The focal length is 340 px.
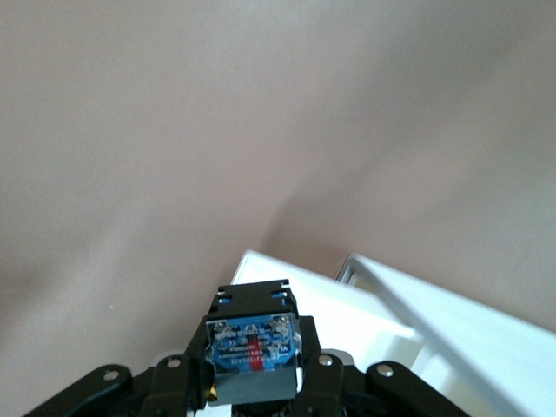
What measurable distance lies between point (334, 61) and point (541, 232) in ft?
1.039

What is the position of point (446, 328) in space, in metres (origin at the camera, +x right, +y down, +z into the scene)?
(0.117, 0.083, 0.234)

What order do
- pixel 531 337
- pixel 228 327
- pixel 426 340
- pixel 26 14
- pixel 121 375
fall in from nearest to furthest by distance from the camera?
pixel 121 375, pixel 228 327, pixel 426 340, pixel 26 14, pixel 531 337

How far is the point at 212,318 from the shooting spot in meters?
0.133

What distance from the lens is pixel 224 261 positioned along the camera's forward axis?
13.55 inches

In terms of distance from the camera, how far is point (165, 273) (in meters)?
0.337

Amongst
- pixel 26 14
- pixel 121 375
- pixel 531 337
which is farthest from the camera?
pixel 531 337

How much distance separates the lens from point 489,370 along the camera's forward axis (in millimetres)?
191

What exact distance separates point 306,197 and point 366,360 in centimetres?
16.2

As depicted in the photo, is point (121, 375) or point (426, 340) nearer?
point (121, 375)

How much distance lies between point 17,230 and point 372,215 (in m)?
0.343

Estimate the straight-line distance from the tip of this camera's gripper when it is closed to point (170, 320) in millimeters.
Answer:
220

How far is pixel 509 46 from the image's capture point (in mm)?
334

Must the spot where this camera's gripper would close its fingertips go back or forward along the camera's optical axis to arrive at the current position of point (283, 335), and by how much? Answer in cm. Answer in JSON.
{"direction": "back", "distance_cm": 3.4}

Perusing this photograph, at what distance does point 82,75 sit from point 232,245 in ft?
0.663

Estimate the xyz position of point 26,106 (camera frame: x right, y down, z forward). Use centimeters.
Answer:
(-21.8, -8.9, 28.6)

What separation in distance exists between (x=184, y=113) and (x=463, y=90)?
10.90 inches

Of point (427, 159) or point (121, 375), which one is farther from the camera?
point (427, 159)

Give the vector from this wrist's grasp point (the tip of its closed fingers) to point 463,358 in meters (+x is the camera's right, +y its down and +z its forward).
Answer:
(0.118, 0.027, 0.031)

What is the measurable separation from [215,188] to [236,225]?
0.042m

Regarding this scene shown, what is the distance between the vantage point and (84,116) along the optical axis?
29.4 cm

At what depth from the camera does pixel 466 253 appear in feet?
1.258

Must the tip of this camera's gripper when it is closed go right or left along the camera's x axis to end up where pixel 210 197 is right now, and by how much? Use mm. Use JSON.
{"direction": "left", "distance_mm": 57}

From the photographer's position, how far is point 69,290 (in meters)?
0.328

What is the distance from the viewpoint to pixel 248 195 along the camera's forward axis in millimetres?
332

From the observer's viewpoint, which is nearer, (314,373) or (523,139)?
(314,373)

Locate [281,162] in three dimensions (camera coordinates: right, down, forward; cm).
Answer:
(0.2, -4.6, 32.9)
